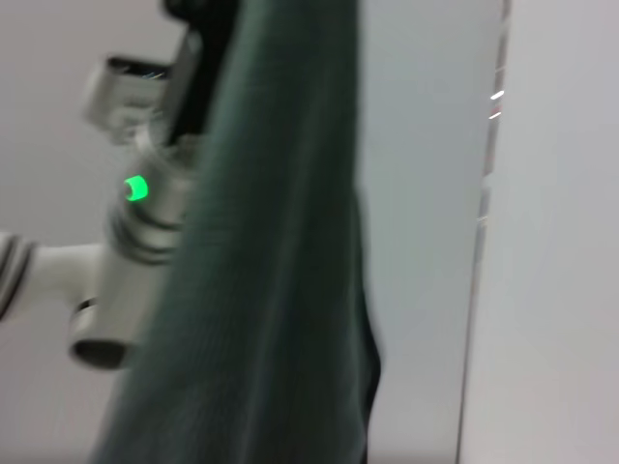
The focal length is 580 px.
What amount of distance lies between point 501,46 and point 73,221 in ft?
1.821

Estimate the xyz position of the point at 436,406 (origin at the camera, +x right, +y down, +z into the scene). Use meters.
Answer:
(0.159, 0.229, 0.777)

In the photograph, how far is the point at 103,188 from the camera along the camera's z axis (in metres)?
0.672

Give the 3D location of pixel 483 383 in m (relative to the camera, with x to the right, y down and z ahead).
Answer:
(0.215, 0.193, 0.759)

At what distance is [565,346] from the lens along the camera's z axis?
613 millimetres

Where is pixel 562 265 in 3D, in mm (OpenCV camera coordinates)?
(261, 34, 627)

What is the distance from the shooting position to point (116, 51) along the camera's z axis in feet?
2.184

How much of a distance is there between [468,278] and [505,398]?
15.4cm

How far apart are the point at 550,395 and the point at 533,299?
0.348 feet

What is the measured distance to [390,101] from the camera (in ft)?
2.383

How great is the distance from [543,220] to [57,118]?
21.78 inches

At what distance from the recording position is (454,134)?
2.450 feet

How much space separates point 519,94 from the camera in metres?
0.708

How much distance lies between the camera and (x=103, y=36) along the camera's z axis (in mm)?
662

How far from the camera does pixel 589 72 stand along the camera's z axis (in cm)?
59.7

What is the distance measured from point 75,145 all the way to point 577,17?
1.831ft

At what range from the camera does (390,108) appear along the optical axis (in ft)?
2.386

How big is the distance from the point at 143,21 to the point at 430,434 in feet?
2.045
